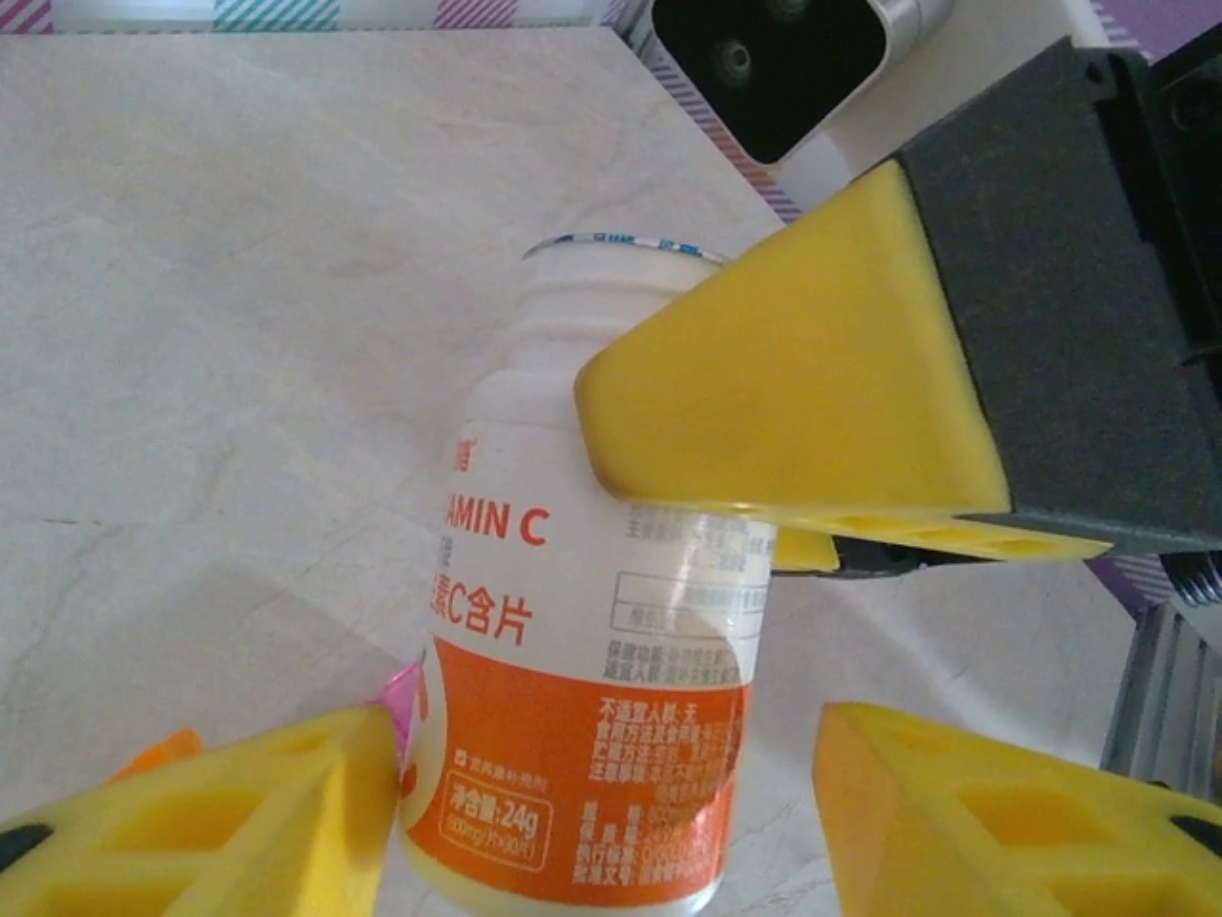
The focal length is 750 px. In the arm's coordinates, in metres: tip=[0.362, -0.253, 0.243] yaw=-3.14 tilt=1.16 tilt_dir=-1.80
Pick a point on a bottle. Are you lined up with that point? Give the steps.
Bottle: at (569, 774)
Going straight down, the gripper lands at: (606, 744)
Offset right in the image: about -0.009 m
Offset up in the image: about -0.008 m
Image right, in the arm's axes = (cos(yaw), sin(yaw)) = (cos(-3.14), sin(-3.14)) = (-1.000, -0.002)
Image up, in the arm's axes = (-sin(yaw), cos(yaw)) = (0.002, -1.000)
Move = offset right * image right + offset up * image up = -0.009 * (-1.000, -0.002) + (-0.008) * (0.002, -1.000) = (0.009, 0.008) m
Target = tip + move = (0.362, -0.253) + (0.009, 0.008) = (0.371, -0.245) m
Distance to move = sqrt(0.009^2 + 0.008^2) = 0.012 m
Lined up (within 0.02 m)? 0.012 < 0.02, so yes
